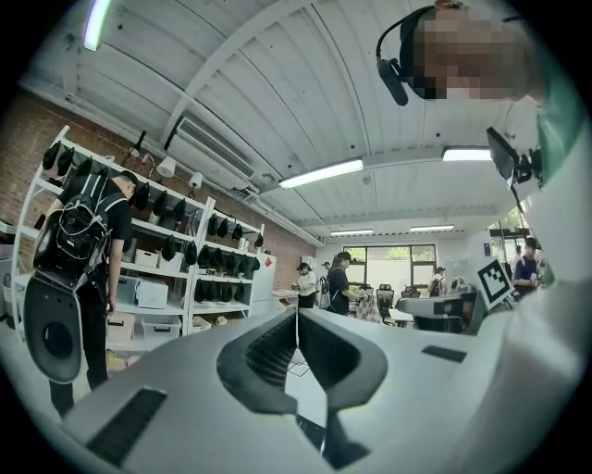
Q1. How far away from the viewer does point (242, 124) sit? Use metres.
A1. 1.487 metres.

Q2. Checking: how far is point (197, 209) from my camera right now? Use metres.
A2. 1.646 metres.

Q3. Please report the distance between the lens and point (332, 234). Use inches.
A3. 168.0 inches.

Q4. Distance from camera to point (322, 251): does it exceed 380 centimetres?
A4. Yep.

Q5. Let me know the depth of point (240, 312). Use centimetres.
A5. 221.2 centimetres.

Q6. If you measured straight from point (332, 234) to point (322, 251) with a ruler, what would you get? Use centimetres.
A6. 125.0 centimetres.

